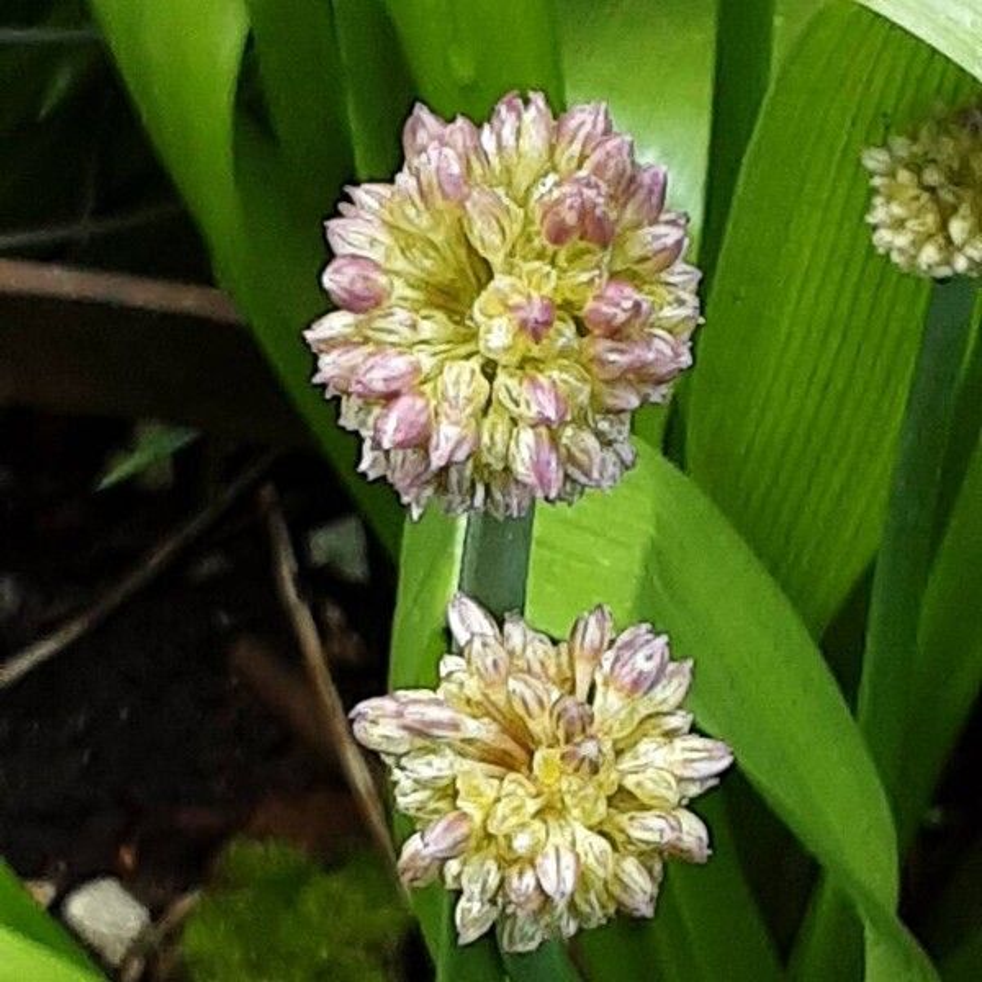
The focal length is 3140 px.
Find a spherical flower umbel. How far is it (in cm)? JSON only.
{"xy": [506, 306], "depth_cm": 27.3}
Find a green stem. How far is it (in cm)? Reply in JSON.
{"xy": [503, 596], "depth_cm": 28.8}
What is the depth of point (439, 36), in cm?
41.7
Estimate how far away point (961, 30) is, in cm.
34.1
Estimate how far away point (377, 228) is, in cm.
28.0
